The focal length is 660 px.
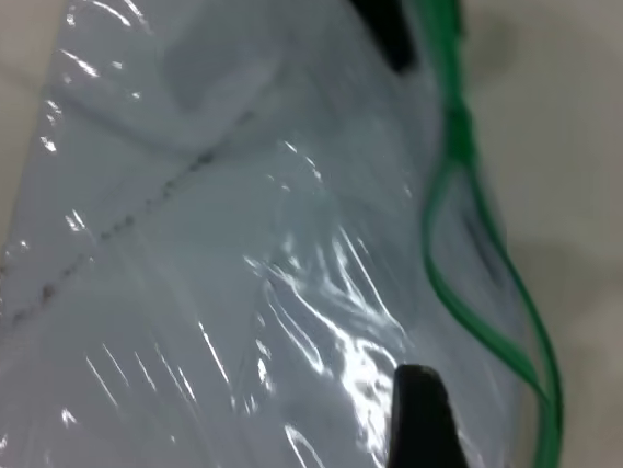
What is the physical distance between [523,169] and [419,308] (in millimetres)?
71

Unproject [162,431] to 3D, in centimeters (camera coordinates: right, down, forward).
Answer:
(-6.1, 8.1, 27.3)

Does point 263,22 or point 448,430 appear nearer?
point 448,430

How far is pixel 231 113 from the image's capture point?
284 mm

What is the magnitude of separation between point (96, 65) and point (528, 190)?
190 mm

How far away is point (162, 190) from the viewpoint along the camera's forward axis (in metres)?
0.283

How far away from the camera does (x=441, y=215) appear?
276mm

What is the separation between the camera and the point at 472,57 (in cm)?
28.1

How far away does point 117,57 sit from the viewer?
28.9 cm

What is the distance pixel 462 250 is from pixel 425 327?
35 millimetres

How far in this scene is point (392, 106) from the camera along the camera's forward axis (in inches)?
11.08

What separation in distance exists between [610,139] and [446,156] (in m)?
0.066

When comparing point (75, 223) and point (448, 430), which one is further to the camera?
point (75, 223)

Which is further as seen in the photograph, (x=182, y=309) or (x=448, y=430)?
(x=182, y=309)

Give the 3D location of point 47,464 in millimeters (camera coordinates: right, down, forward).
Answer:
(-109, 95, 275)

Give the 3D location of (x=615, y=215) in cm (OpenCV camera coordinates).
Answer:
(12.2, -0.7, 27.3)

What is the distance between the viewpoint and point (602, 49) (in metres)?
0.280

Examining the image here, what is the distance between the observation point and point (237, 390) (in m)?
0.273

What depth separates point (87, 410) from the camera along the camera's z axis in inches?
10.86

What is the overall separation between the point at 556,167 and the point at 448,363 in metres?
0.091

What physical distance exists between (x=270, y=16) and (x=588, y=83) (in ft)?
0.442
